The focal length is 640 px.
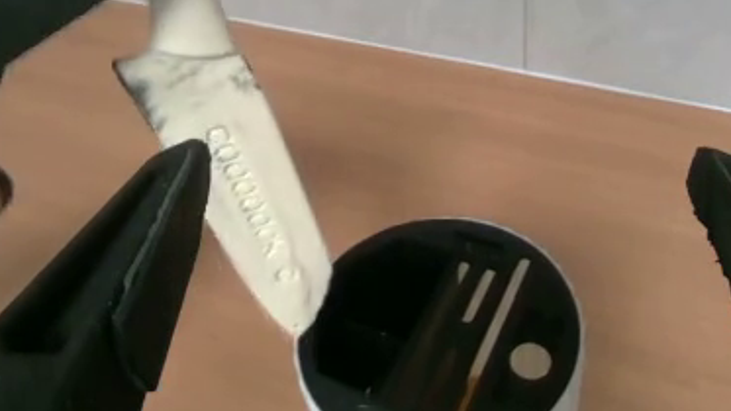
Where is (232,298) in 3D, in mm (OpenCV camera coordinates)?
(-127, 89, 621)

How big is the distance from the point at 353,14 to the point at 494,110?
0.781ft

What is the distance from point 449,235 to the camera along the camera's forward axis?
0.33 metres

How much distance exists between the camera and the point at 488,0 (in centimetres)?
71.1

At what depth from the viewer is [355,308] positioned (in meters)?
0.34

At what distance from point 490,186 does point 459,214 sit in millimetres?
51

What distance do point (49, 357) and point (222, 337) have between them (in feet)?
1.73

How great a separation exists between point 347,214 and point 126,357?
0.59 m

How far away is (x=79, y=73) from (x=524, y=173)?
774 millimetres

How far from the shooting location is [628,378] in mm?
483

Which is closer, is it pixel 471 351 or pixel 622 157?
pixel 471 351

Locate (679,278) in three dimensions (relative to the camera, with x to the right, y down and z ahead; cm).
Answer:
(27.4, 6.5, 53.9)

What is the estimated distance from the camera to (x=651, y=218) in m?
0.59

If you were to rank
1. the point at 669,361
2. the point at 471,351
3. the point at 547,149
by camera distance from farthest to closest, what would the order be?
1. the point at 547,149
2. the point at 669,361
3. the point at 471,351

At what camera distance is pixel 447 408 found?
29.1 cm

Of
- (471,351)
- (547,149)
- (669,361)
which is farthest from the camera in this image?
(547,149)

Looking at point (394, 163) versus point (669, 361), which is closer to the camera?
point (669, 361)

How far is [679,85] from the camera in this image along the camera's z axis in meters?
0.65

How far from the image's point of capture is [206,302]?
627mm

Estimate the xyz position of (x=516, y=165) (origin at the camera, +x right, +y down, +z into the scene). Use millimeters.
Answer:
(166, -44, 686)

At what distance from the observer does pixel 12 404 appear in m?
0.08

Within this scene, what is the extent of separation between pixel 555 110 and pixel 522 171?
0.10 meters

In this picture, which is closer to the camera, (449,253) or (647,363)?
(449,253)
